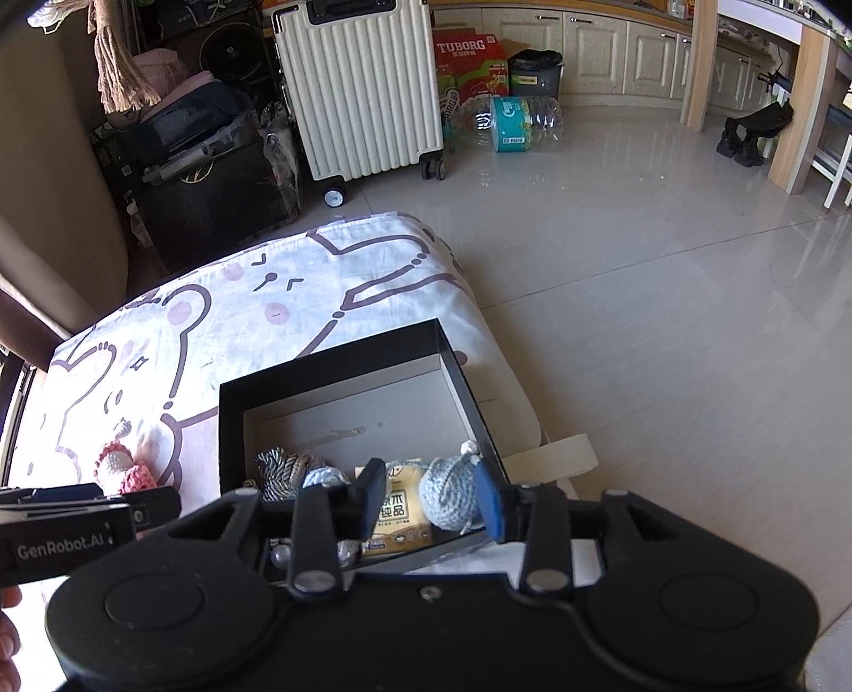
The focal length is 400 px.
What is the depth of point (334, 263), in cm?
49.7
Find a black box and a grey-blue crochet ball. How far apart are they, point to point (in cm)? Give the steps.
Black box: at (330, 368), depth: about 33.4 cm
Grey-blue crochet ball: at (453, 498), depth: about 24.6 cm
Gap across the image: about 13.1 cm
Depth gap = 33.4 - 24.6 = 8.8 cm
Distance = sqrt(gap across the image^2 + depth gap^2) = sqrt(13.1^2 + 8.8^2) = 15.8 cm
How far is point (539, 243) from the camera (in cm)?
76.0
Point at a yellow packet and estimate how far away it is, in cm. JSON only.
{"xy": [397, 506], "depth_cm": 27.4}
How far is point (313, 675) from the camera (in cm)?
3.7
